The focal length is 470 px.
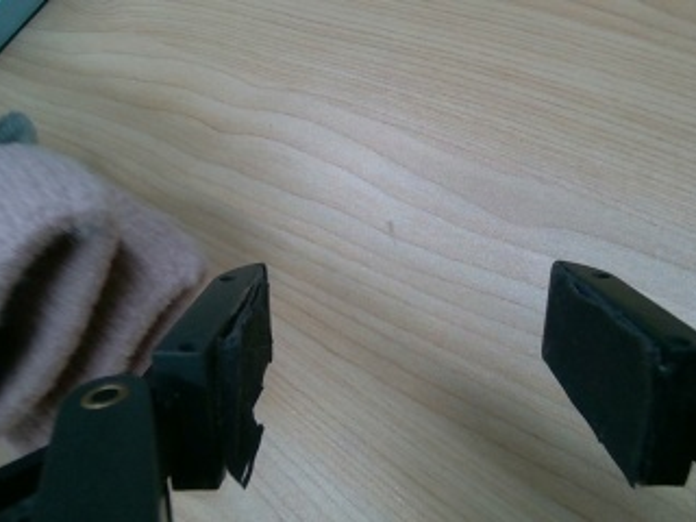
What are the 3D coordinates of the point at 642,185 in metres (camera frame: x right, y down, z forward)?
(0.095, -0.024, 0.148)

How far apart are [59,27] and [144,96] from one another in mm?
105

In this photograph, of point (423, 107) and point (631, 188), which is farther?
point (423, 107)

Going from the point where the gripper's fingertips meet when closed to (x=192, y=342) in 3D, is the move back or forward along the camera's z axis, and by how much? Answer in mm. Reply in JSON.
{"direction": "back", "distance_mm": 43}

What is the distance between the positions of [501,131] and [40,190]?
14.4 centimetres

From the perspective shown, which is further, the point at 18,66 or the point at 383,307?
the point at 18,66

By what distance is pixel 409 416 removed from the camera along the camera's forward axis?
0.457 feet

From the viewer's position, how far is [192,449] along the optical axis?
0.227ft

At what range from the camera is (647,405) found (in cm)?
6.6

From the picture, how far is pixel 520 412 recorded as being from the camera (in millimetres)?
131

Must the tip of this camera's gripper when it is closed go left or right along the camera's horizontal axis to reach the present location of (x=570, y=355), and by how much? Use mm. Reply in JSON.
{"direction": "right", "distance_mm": 29}

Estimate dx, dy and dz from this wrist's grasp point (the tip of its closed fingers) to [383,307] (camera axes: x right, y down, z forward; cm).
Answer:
(-0.1, 0.9, 4.4)

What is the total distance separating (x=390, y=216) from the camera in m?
0.169

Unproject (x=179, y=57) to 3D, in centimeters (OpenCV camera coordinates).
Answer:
(-8.5, -10.3, 24.2)

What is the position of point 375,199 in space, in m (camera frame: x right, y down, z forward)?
(0.010, -0.023, 0.174)

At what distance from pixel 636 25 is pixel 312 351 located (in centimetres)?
17.1

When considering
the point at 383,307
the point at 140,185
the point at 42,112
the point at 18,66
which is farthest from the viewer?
the point at 18,66

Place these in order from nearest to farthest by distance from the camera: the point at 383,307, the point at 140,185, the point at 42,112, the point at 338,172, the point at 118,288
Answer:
the point at 118,288
the point at 383,307
the point at 338,172
the point at 140,185
the point at 42,112

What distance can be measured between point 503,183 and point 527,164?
0.037ft

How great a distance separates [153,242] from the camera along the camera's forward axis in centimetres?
14.0

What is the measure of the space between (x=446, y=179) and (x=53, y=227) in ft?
0.396

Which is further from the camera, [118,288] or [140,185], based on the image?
[140,185]

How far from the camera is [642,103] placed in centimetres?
16.0

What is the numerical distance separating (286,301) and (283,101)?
94mm

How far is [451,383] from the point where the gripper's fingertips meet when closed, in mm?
45

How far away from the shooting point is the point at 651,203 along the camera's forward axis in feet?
0.475

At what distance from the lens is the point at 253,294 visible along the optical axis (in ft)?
0.296
